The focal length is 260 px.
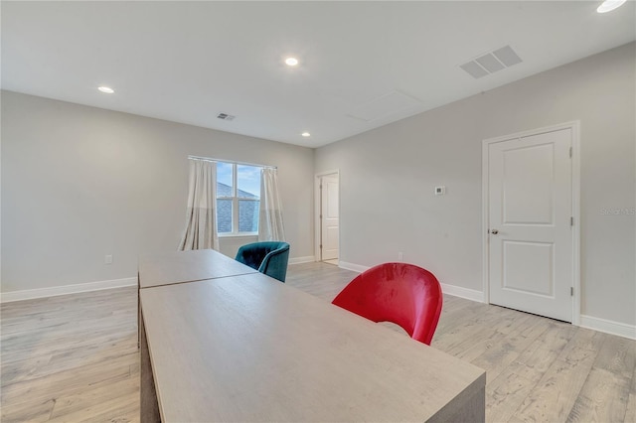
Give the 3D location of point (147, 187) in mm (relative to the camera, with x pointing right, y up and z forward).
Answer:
(-2620, 374, 4062)

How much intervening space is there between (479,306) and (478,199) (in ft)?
4.21

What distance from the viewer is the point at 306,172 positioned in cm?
584

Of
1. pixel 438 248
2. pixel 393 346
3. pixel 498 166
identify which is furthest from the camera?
pixel 438 248

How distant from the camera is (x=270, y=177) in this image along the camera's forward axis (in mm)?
5266

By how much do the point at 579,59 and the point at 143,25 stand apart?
3.92m

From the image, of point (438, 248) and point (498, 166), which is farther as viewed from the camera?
point (438, 248)

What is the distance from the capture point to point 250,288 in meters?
1.26

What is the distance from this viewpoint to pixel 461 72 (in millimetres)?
2775

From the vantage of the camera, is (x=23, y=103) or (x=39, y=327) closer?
(x=39, y=327)

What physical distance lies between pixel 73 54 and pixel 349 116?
10.3 feet

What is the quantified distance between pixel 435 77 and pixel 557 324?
2798mm

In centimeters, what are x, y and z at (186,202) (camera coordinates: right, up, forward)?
(-219, 16, 440)

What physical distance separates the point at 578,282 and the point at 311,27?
134 inches

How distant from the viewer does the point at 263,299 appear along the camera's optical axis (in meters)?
1.10

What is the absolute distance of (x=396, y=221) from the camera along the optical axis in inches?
167

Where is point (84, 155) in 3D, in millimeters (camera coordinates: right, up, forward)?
(-3209, 773, 3639)

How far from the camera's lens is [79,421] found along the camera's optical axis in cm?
144

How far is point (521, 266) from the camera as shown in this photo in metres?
2.94

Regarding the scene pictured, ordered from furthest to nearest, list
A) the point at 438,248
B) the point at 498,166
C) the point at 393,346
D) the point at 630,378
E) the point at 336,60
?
the point at 438,248 → the point at 498,166 → the point at 336,60 → the point at 630,378 → the point at 393,346

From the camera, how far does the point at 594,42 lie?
2.30 m

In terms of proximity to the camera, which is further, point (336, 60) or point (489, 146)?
point (489, 146)

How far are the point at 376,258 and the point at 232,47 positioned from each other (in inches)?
143
